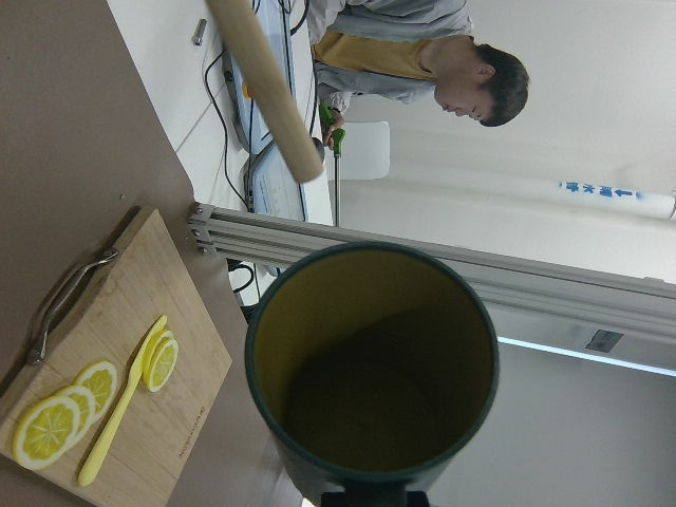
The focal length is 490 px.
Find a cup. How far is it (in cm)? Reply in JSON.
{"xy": [372, 351], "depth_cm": 21.8}
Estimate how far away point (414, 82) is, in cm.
154.9
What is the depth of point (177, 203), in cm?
55.3
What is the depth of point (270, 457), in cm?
109.7
